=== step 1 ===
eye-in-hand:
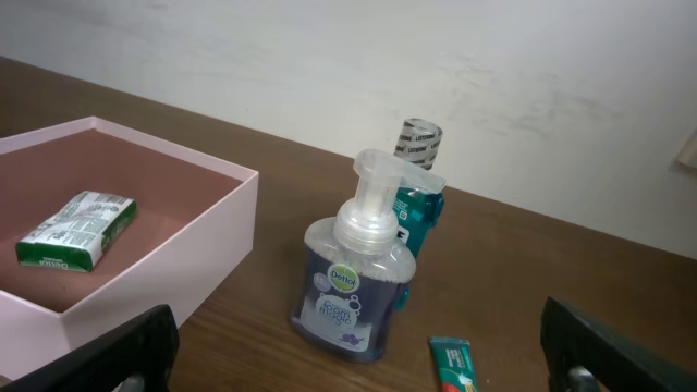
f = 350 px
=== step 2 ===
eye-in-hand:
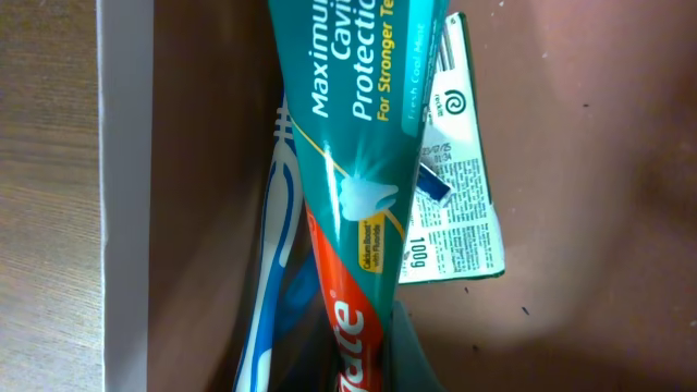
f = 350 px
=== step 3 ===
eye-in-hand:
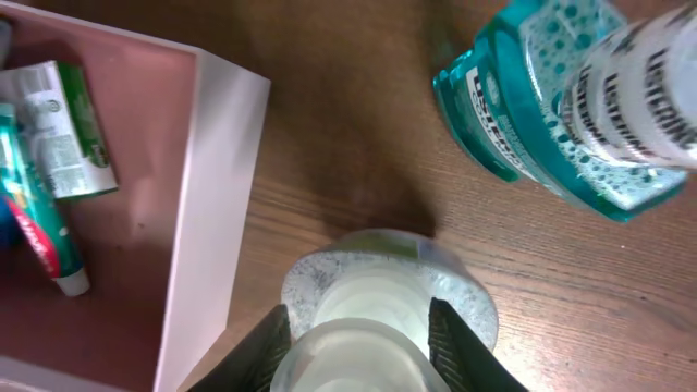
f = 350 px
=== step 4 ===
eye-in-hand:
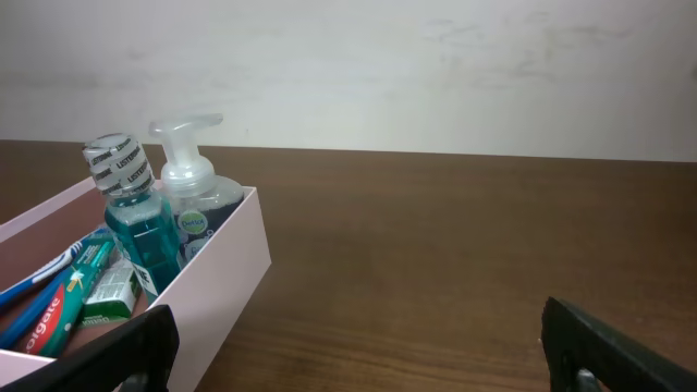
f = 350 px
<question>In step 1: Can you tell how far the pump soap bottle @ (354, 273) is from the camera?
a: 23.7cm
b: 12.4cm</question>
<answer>a</answer>
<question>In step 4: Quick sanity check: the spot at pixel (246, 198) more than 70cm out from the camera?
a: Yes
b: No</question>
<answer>b</answer>
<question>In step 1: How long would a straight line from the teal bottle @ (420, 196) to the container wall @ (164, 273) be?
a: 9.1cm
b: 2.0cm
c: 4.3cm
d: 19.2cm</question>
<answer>d</answer>
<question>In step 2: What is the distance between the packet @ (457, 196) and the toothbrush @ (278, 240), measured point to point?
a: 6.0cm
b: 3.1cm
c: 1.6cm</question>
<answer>a</answer>
